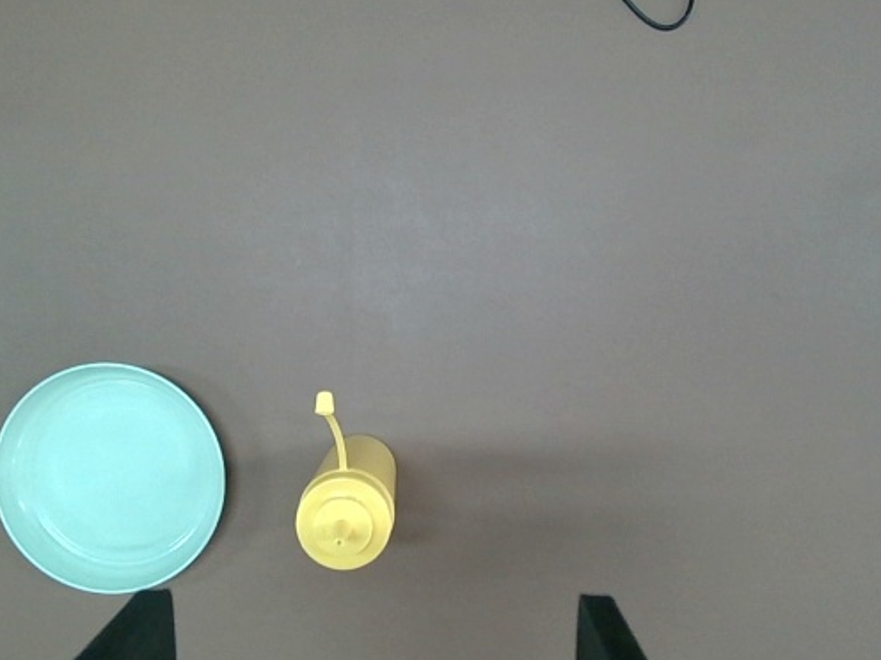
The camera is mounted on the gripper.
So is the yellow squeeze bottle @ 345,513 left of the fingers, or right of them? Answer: Going by the photo, left.
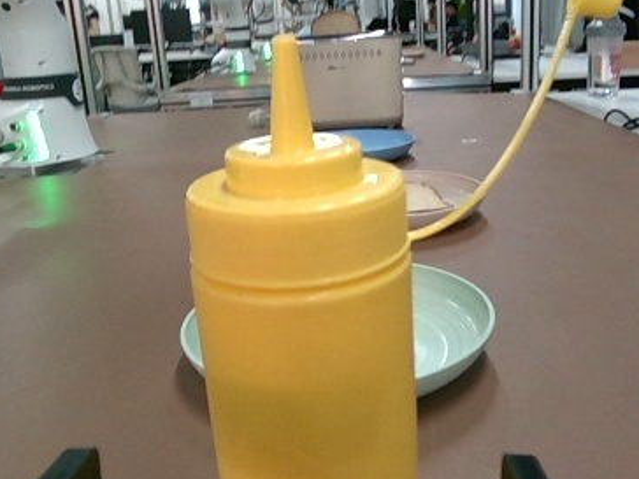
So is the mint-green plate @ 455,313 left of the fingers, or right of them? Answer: Going by the photo, right.
